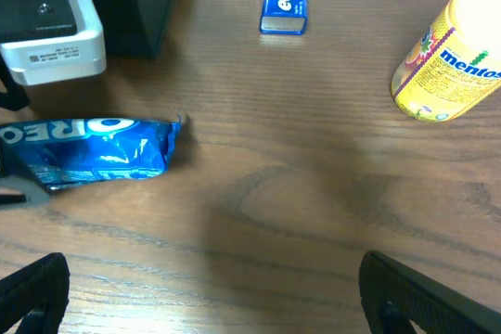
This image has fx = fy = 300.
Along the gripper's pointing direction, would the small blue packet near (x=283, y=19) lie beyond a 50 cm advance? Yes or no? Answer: no
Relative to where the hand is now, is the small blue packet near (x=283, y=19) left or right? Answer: That's right.
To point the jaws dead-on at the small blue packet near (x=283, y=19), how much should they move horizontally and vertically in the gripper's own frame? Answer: The gripper should go 6.0 cm right and 7.8 cm up.
